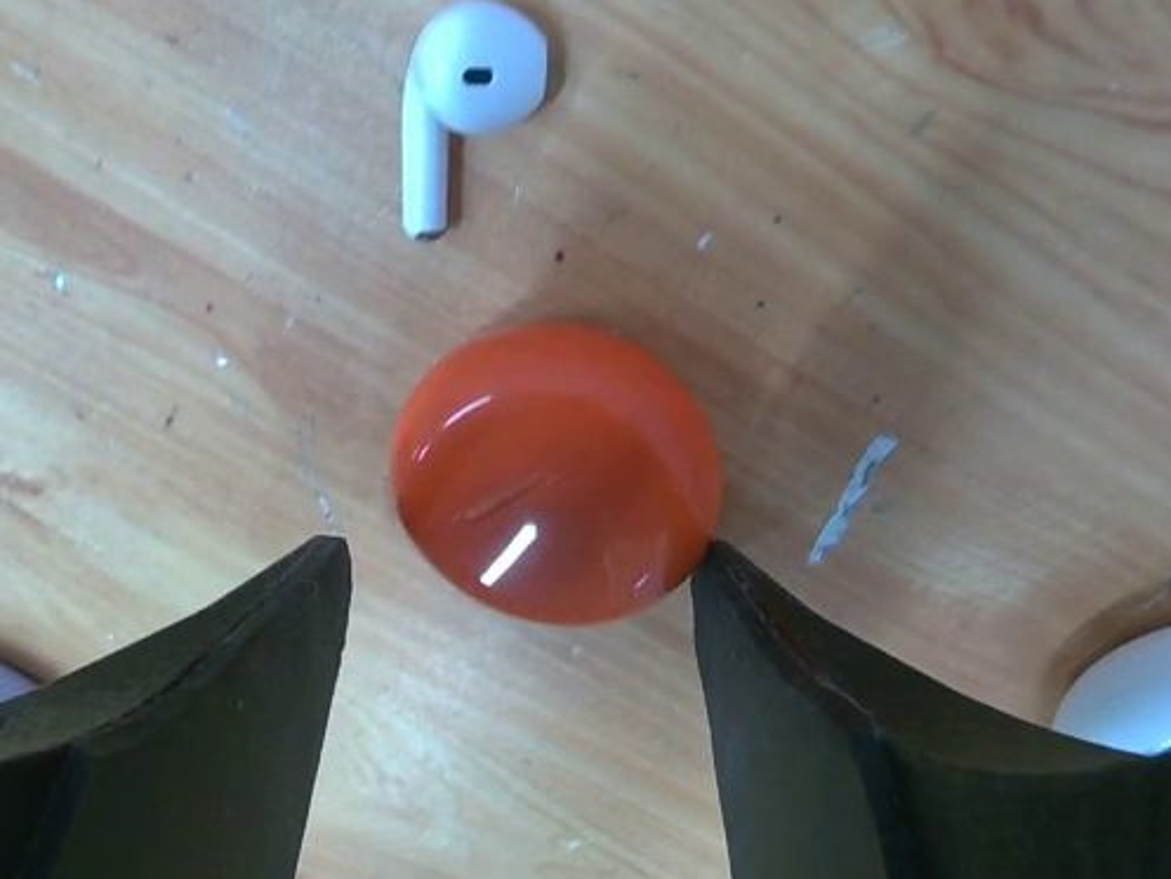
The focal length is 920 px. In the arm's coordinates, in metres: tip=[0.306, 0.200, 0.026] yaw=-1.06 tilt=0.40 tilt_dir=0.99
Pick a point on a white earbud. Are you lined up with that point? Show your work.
White earbud: pixel (479, 67)
Going straight down, the gripper lands at: (518, 564)
Offset right in the picture ≈ -0.002 m
Offset up in the picture ≈ 0.076 m
Picture right, in the arm's axes = (cos(yaw), sin(yaw)) = (cos(-1.06), sin(-1.06)) = (0.489, -0.872)
Picture up, in the arm's axes = (-sin(yaw), cos(yaw)) = (0.872, 0.489)
Move = offset right * picture right + offset up * picture up = -0.002 * (0.489, -0.872) + 0.076 * (0.872, 0.489) = (0.065, 0.039) m
Goal = tip + move = (0.306, 0.200) + (0.065, 0.039) = (0.371, 0.239) m
Distance to move = sqrt(0.065^2 + 0.039^2) = 0.076 m
Lined up (within 0.02 m)? 0.076 >= 0.02, so no
